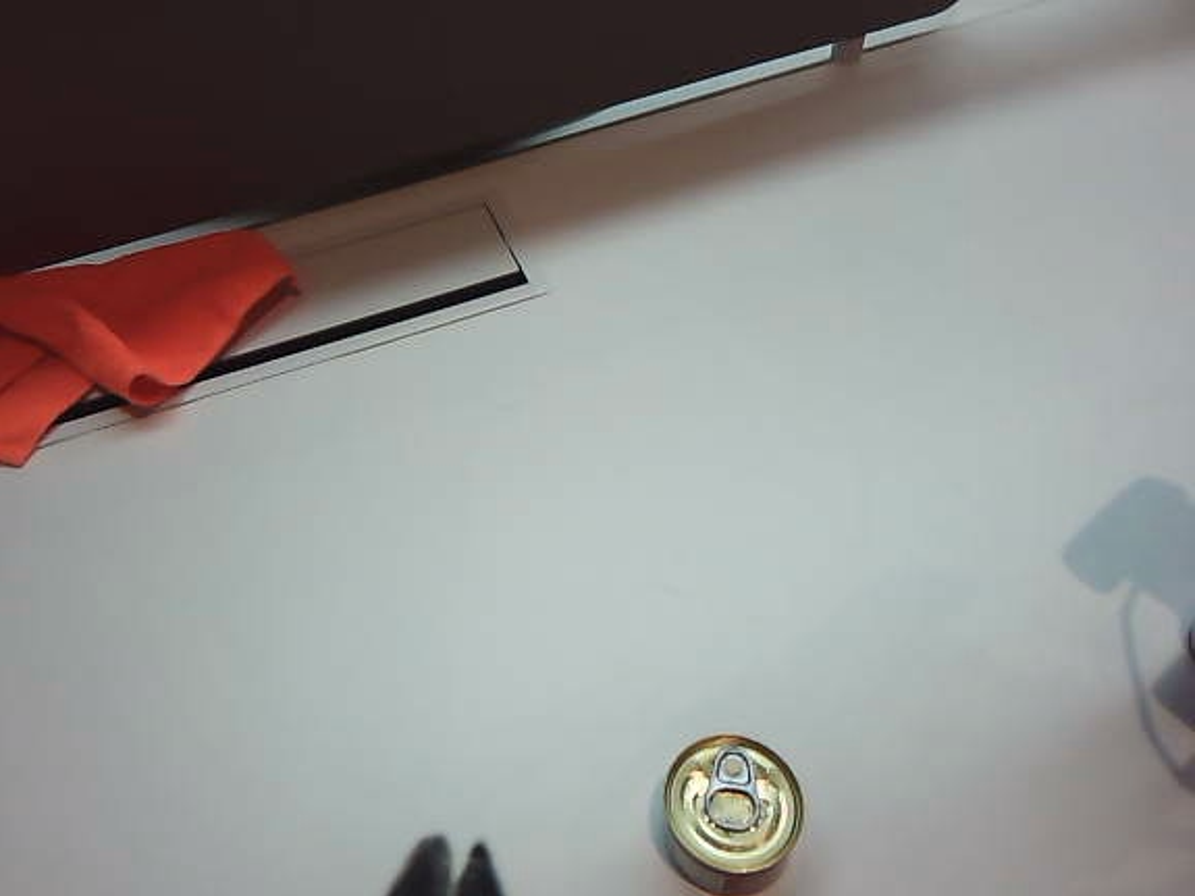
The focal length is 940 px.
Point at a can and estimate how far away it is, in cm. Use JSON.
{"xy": [730, 791], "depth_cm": 34.2}
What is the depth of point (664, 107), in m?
0.739
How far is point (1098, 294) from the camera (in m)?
0.575
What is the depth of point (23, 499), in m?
0.550
